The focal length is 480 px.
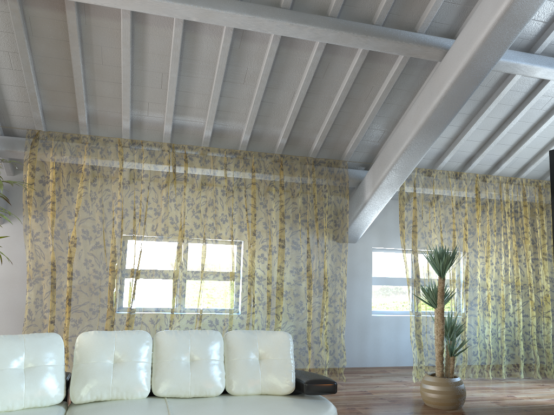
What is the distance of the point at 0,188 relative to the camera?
11.4 feet

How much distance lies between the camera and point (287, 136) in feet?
17.7

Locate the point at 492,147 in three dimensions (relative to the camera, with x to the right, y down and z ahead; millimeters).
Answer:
(2647, -734, 5891)

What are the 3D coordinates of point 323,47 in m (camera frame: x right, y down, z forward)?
(0.43, -1.47, 4.41)

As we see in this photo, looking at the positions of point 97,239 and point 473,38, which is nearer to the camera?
point 473,38

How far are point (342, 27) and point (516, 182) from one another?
10517mm

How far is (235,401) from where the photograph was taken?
10.0 ft

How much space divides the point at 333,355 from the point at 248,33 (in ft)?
27.5

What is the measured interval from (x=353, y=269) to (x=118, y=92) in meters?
3.73

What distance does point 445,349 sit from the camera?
1058 centimetres

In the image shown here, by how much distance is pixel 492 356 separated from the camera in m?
11.2

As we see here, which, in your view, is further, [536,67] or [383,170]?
[383,170]

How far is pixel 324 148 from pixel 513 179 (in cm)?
887

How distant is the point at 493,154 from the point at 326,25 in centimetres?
324

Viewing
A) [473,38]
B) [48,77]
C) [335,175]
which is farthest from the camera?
[335,175]

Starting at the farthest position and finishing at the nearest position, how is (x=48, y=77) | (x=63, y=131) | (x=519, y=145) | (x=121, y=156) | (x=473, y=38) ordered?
1. (x=121, y=156)
2. (x=519, y=145)
3. (x=63, y=131)
4. (x=48, y=77)
5. (x=473, y=38)

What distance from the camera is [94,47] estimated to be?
14.0 feet

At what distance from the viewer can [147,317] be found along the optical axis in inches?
406

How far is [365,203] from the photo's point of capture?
5754 mm

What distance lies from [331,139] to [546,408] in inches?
138

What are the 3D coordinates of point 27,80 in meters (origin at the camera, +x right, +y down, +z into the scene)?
(-2.30, -1.17, 4.43)

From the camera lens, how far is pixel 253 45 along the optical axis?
14.4 ft

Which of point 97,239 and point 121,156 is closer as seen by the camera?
point 97,239
